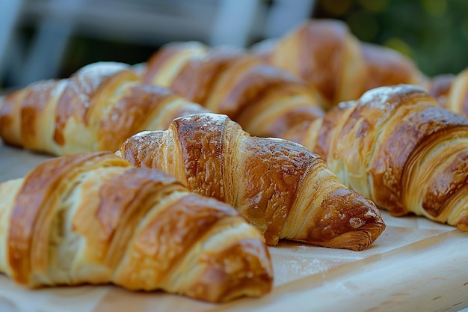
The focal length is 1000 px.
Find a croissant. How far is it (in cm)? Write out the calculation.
Location: (260, 180)
Endpoints: (139, 133), (381, 232)
Apparent span = sqrt((381 - 139)^2 + (232 - 133)^2) = 261 px
Physical span ≈ 13.0 cm
Depth = focal length * physical span / apparent span = 1000 * 13.0 / 261 = 49.8 cm
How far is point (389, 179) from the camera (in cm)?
55.3
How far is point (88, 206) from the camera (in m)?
0.441
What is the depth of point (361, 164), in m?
0.565
